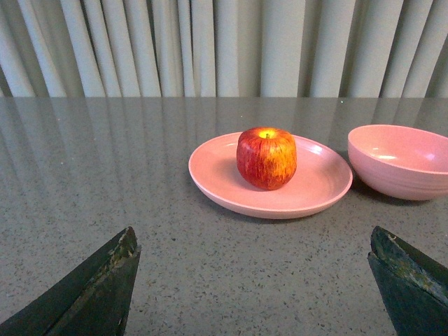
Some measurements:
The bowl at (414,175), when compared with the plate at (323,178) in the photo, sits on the right.
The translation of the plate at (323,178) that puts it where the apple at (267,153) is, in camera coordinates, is 8.0 cm left, 2.8 cm up and 5.6 cm back.
